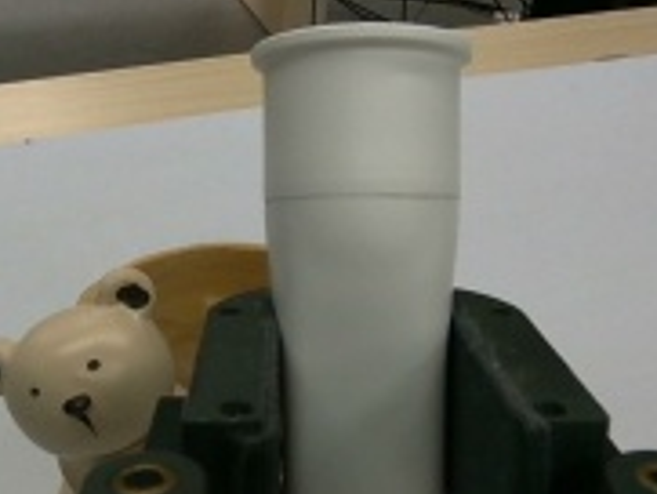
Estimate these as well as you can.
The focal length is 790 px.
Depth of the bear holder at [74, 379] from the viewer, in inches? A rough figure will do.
5 inches.
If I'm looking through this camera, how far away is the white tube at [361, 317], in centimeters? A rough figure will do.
9 centimeters.
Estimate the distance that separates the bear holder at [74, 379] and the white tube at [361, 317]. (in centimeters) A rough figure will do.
6 centimeters.
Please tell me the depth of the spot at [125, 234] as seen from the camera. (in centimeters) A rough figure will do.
31 centimeters.
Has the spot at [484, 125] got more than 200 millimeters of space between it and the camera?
Yes.
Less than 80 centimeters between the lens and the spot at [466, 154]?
Yes.
